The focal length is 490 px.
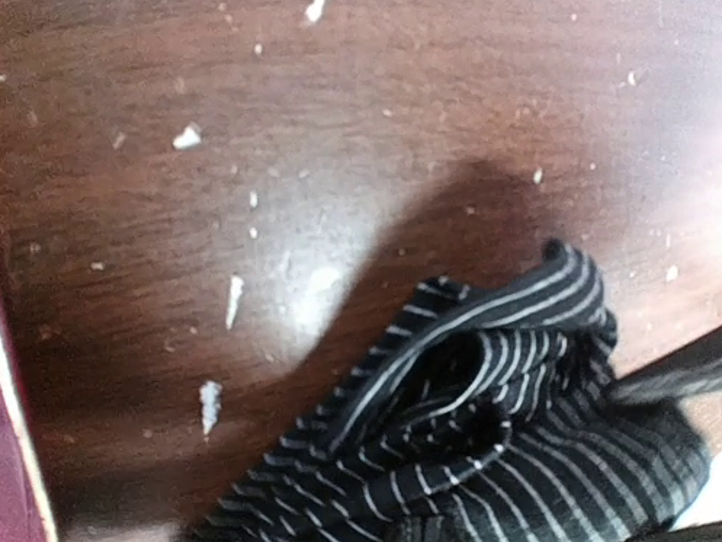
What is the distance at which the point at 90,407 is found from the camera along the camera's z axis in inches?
3.19

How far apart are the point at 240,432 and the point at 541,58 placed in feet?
0.330

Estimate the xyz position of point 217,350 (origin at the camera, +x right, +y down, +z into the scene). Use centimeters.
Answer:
(-2.7, 1.5, 8.8)

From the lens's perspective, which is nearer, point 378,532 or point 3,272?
point 3,272

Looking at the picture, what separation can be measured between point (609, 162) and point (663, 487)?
3.16 inches

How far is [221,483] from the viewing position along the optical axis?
9.7 cm

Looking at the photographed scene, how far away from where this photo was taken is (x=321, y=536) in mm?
94

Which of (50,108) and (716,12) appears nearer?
(50,108)

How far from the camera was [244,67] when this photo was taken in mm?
73

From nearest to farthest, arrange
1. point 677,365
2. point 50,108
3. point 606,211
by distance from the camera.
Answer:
1. point 50,108
2. point 677,365
3. point 606,211

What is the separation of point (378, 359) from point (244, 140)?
0.167ft

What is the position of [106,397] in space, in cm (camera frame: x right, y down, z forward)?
(-4.8, 2.3, 8.2)

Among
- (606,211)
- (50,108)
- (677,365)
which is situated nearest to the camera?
(50,108)

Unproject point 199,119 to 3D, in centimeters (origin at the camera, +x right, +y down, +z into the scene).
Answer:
(-2.6, -2.4, 7.3)

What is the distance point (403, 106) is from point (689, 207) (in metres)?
0.107

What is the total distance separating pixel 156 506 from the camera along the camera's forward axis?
0.093 m

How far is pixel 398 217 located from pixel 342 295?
1.9 cm

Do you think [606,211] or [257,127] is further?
[606,211]

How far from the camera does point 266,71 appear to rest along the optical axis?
0.075 meters

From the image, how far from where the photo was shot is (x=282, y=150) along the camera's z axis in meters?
0.080

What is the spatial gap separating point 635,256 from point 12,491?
6.54 inches

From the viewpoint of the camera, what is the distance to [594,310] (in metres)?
0.106

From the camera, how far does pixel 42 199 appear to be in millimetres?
68
